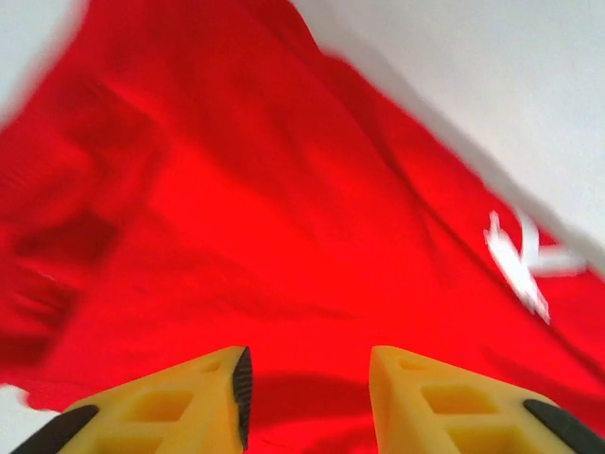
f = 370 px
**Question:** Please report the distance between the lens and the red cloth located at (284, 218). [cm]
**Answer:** I'd estimate 16.3 cm.

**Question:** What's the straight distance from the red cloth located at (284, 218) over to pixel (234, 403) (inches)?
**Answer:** Estimated: 3.7 in.

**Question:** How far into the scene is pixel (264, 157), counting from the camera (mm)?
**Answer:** It's 156 mm away.

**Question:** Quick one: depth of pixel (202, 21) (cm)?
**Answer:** Pixel (202, 21) sits about 13.8 cm away.

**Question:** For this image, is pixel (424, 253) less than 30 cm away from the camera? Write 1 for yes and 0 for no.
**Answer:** 1

